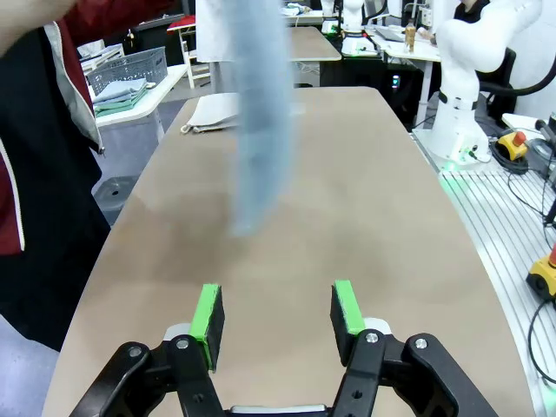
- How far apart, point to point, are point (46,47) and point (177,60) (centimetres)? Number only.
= 417
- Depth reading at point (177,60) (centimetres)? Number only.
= 389
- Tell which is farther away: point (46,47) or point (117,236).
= point (117,236)
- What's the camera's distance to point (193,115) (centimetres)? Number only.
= 79
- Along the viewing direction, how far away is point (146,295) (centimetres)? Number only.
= 40
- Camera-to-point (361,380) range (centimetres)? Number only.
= 8
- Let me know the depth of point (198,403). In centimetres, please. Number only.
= 8
